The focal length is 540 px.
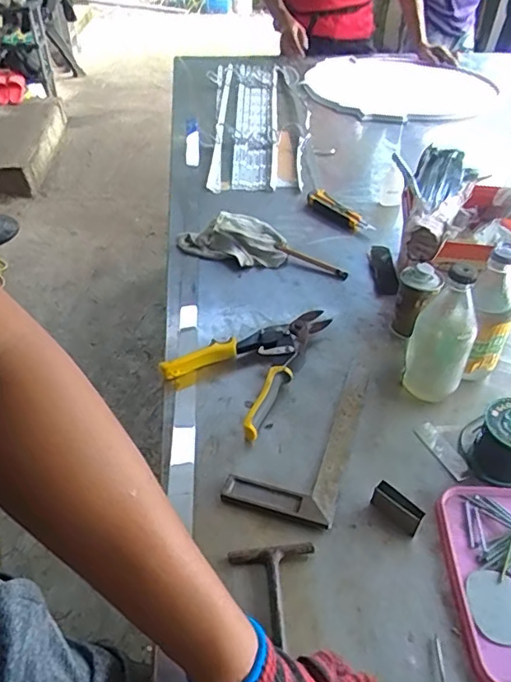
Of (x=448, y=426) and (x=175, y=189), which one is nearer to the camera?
(x=448, y=426)

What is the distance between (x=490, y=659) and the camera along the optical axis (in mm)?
437

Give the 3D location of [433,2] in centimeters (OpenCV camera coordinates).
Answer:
(69.1, -131.5, 207.0)

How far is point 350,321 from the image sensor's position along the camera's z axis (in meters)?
0.772

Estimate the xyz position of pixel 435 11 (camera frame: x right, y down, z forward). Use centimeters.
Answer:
(70.8, -129.3, 209.2)

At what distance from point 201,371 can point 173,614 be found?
1.330 ft

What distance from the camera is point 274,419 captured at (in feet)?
2.069

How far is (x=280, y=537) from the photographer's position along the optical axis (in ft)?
1.700

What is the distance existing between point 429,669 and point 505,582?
0.109 meters

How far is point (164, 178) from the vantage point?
276.2cm

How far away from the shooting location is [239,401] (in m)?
0.654

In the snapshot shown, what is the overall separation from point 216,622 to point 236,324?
0.491 meters

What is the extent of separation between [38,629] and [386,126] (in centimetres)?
133.5

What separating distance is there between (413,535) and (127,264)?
1.930 meters

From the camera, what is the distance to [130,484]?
0.314 m

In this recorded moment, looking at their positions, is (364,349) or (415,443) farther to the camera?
(364,349)

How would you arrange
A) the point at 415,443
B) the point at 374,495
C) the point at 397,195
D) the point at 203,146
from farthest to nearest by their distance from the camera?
the point at 203,146
the point at 397,195
the point at 415,443
the point at 374,495

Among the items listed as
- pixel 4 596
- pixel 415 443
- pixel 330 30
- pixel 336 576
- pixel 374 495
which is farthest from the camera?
pixel 330 30

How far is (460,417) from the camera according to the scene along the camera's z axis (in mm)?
634

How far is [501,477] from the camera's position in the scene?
0.566 m

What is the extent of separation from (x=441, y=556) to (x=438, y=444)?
0.437 feet

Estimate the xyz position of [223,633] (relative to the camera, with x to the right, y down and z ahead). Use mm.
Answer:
(-19, 169, 312)
